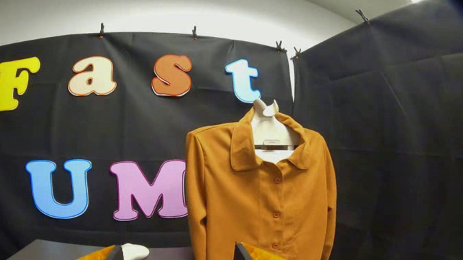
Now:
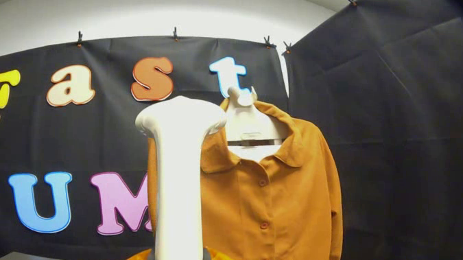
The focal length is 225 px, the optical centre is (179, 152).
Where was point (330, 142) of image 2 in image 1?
[330, 146]
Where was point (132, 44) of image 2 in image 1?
[153, 40]
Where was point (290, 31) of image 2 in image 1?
[301, 36]
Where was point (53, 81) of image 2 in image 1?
[75, 71]
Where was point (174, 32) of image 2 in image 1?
[193, 31]
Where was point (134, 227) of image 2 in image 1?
[148, 213]
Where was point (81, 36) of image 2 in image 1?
[103, 28]
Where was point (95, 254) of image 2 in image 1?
[110, 239]
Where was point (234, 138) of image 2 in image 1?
[258, 143]
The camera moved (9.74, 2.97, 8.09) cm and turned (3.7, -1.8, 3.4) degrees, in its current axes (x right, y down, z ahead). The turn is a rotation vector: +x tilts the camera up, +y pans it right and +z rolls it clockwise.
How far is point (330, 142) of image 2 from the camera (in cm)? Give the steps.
Same point in image 1: (330, 146)
Lens distortion: too large to triangulate
Estimated depth ≈ 84.0 cm
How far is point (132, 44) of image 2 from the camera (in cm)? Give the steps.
Same point in image 1: (153, 40)
Lens distortion: too large to triangulate
Estimated depth ≈ 99.2 cm
